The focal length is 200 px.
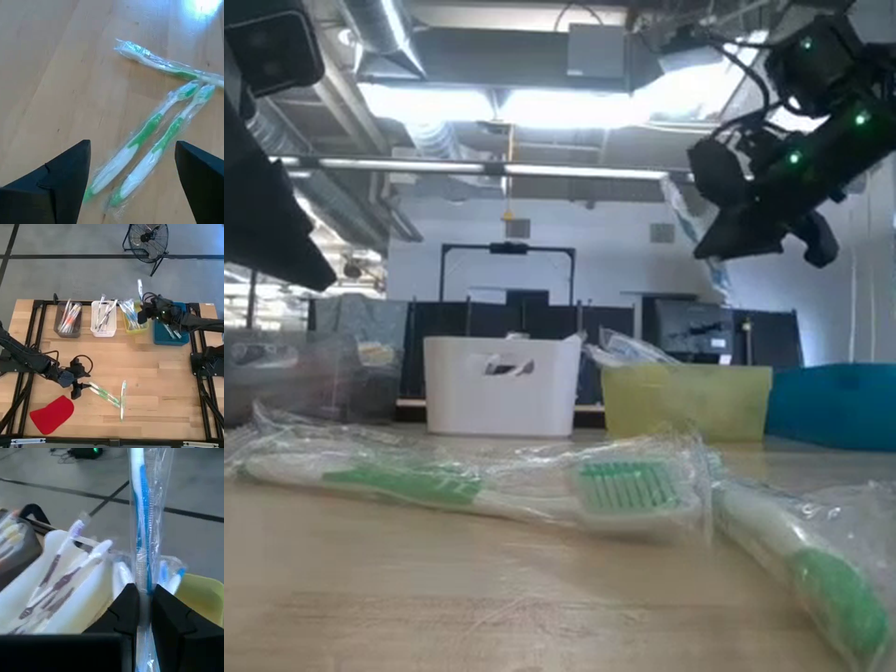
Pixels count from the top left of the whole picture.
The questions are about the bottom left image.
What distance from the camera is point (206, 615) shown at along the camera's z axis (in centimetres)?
26.7

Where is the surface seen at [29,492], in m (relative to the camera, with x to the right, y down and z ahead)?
(-1.162, -0.958, 2.928)

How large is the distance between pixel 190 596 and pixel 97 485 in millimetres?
2476

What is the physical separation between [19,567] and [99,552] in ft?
0.738

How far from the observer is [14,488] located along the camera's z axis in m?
3.204

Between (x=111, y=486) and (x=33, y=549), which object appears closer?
(x=33, y=549)

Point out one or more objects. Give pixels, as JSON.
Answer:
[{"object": "blue toothbrush", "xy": [141, 516]}]

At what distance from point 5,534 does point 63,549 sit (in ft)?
0.502

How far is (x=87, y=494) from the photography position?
96.15 inches

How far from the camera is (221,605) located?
0.744 ft

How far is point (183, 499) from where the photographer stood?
74.25 inches

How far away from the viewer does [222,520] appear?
1.563 meters

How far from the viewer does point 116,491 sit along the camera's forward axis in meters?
2.313

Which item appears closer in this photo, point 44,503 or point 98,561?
point 98,561

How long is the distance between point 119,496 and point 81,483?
73.4 centimetres

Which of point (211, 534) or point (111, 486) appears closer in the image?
point (211, 534)

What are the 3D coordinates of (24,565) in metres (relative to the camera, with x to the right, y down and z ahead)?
(-0.178, 0.011, 0.425)

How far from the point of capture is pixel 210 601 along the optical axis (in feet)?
0.848
